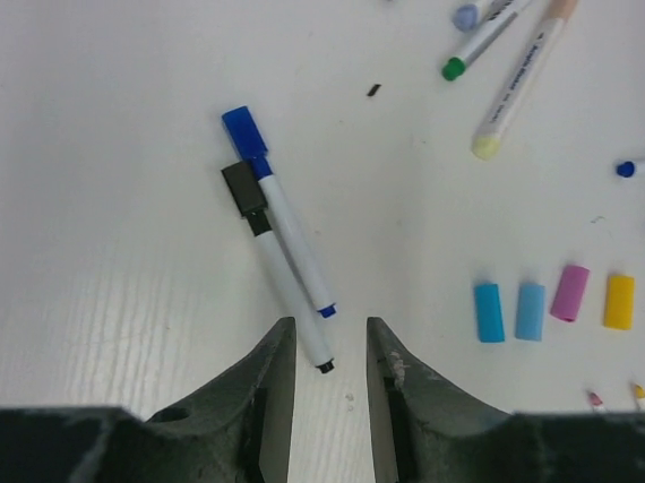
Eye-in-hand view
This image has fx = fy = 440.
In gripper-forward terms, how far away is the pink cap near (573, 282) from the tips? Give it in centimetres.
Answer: about 6.8 cm
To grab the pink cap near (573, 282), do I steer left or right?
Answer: right
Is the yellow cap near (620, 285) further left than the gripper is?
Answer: no
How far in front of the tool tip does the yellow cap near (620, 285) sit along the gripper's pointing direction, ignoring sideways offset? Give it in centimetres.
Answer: about 7.1 cm
